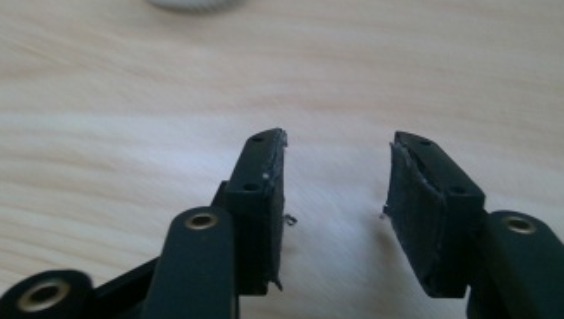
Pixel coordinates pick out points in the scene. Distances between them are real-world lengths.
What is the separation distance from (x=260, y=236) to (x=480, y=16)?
0.492 ft

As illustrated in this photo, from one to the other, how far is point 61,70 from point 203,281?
0.142 metres

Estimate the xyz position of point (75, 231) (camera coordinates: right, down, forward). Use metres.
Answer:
(-0.065, 0.023, 0.123)

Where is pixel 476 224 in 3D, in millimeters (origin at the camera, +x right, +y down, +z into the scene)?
(37, 12, 69)

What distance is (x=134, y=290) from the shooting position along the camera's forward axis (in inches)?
2.66

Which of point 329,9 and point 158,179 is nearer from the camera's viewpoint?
point 158,179

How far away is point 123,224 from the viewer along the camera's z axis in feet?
0.404

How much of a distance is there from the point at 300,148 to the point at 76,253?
77mm

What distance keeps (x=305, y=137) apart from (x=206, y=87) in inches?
1.81

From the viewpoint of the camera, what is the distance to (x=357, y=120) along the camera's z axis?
0.450ft

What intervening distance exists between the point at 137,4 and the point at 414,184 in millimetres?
160

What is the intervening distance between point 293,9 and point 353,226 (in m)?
0.106

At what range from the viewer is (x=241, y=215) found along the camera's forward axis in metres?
0.074

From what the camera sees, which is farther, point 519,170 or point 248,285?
point 519,170

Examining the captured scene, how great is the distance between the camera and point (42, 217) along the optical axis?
0.415 ft

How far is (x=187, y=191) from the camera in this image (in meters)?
0.127

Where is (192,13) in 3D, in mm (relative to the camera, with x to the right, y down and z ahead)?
(-41, -68, 175)

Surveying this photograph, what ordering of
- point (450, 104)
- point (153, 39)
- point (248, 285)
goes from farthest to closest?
1. point (153, 39)
2. point (450, 104)
3. point (248, 285)

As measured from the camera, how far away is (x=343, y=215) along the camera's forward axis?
0.119 m

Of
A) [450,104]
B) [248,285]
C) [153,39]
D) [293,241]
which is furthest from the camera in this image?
[153,39]

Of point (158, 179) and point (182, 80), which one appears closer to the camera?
point (158, 179)

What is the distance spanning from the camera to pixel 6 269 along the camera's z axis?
11.9 cm

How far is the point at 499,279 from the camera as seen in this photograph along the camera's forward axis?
0.059 metres
